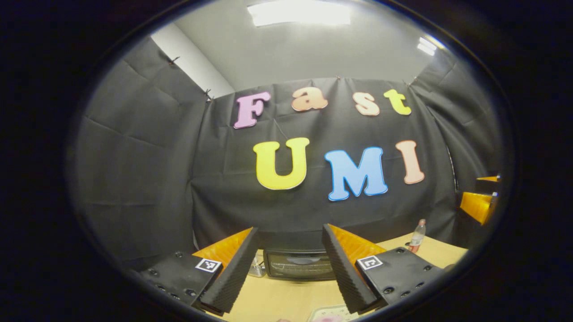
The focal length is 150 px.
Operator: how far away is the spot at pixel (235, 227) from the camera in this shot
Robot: 0.786 m
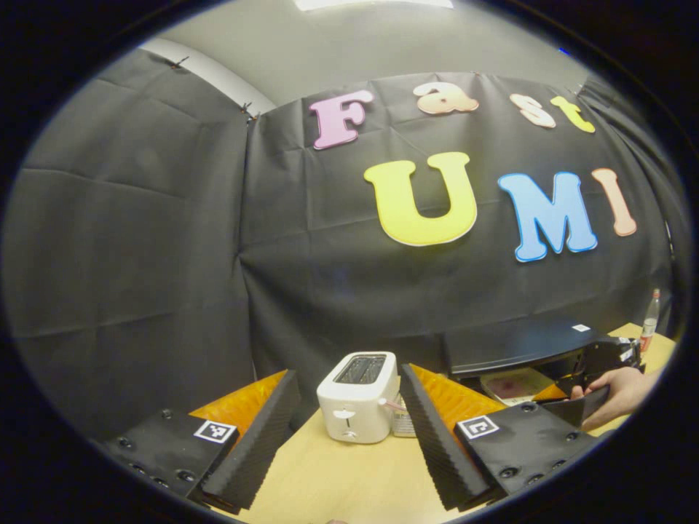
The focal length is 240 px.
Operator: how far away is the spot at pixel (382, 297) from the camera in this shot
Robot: 0.690 m
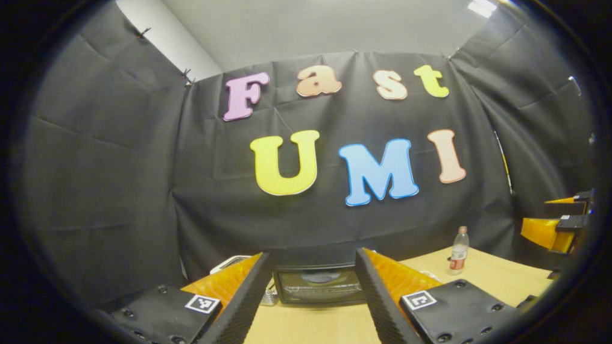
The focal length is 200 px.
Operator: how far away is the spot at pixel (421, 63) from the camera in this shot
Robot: 1.030 m
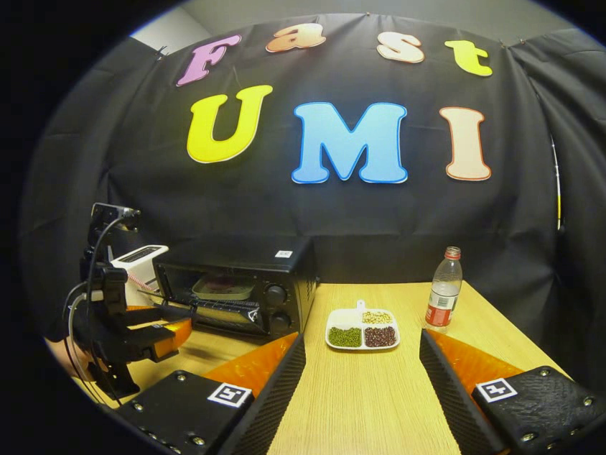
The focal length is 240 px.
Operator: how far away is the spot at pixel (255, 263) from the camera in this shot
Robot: 0.433 m
